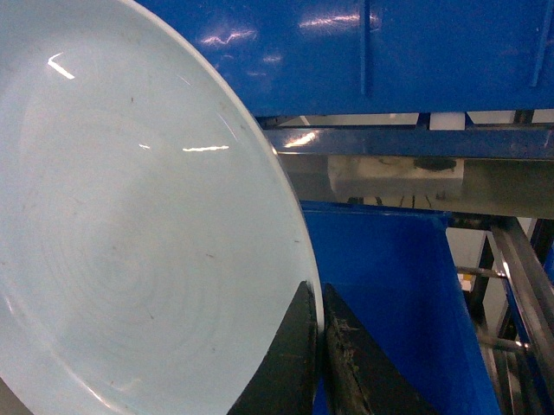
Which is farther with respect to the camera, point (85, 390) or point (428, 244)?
point (428, 244)

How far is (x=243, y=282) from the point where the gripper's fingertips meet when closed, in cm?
2.3

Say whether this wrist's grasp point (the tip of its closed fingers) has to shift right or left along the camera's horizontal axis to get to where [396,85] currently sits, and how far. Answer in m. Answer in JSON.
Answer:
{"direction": "right", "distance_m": 0.066}

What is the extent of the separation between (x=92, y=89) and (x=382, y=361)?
0.120m

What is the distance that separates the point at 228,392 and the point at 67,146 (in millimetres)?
107

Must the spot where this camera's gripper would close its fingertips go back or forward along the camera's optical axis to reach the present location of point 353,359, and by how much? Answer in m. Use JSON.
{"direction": "back", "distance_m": 0.031}

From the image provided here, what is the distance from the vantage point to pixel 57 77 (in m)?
0.120

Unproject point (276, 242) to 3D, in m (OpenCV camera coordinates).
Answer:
(-0.002, 0.008, 0.098)

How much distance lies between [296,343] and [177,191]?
63mm

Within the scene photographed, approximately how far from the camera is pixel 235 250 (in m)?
0.107

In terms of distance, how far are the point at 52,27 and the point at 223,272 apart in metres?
0.092

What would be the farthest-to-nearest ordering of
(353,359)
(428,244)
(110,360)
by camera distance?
(428,244)
(110,360)
(353,359)

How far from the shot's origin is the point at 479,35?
0.201 metres

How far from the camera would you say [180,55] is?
92 millimetres

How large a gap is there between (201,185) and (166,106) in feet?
0.082

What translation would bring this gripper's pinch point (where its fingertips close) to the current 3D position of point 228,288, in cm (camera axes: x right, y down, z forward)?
(-2.7, 0.1, 1.3)

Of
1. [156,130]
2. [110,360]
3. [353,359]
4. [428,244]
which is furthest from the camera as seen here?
[428,244]

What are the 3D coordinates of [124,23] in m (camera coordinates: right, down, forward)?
(-0.044, -0.053, 0.096)

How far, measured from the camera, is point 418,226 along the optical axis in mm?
654

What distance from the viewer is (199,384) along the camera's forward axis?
130mm

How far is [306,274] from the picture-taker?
0.092 meters

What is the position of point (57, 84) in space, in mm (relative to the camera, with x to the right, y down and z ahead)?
(-78, -46, 121)

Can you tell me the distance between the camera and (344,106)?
238 mm

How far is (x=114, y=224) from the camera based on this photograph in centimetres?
12.7

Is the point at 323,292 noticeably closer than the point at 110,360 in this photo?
Yes

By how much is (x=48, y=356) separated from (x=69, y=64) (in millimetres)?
133
